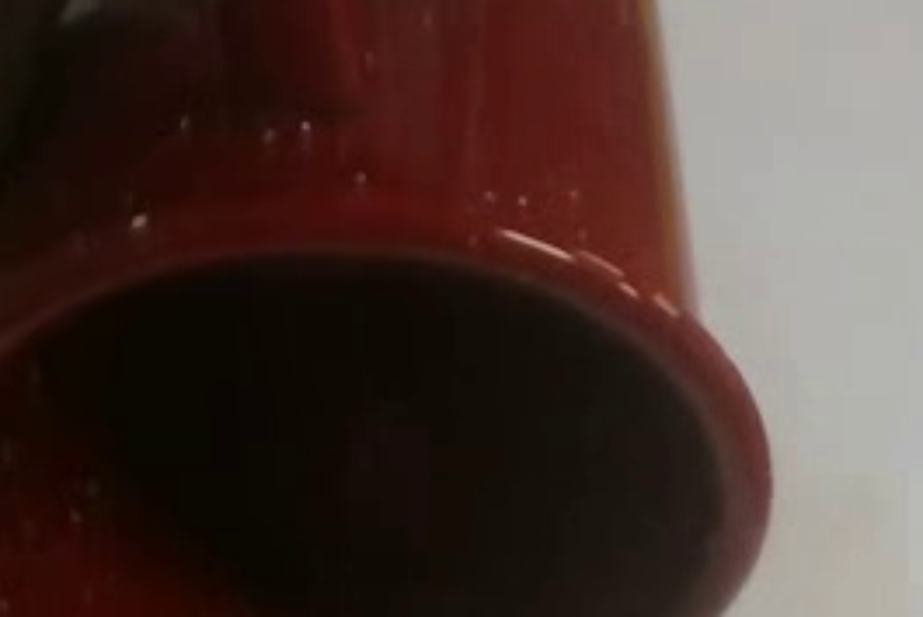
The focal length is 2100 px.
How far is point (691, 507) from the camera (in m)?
0.243
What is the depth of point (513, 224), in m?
0.206
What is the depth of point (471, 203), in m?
0.206
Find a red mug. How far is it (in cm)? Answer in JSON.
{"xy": [318, 378], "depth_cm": 29.8}
